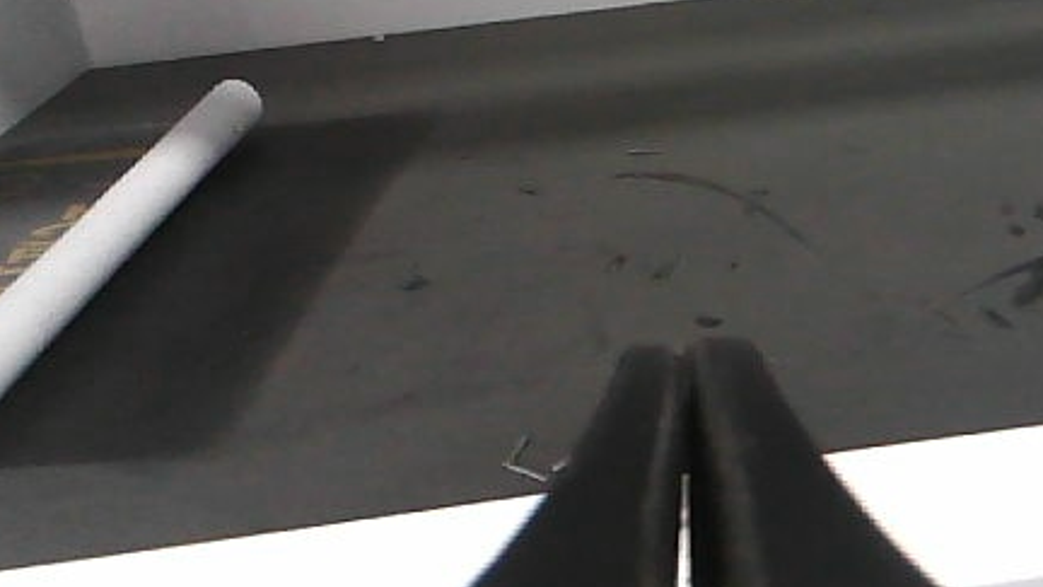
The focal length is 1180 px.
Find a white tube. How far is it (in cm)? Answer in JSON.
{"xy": [18, 327], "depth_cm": 52.4}
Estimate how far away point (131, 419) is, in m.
0.49
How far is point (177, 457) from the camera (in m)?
0.47
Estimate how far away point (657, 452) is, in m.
0.09
